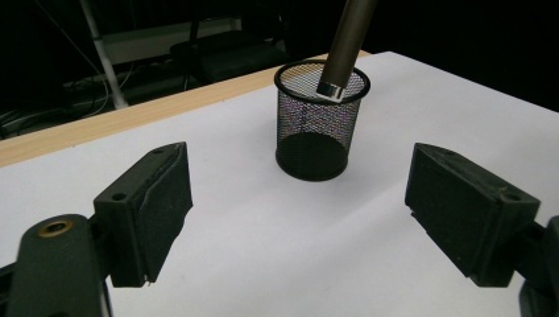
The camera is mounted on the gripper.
### I'm trying to tell which is farther from the camera, point <510, 259> or point <419, 87>. Reply in plain English.
Of point <510, 259> and point <419, 87>, the one sitting further away is point <419, 87>.

### how about point <330, 77>, is it farther than 40 centimeters from the camera
no

### What is the distance between the camera and point <67, 118>? In centimetres, please. Roughly is fine. Reply in plain English.
The scene depth at point <67, 118> is 148 centimeters.

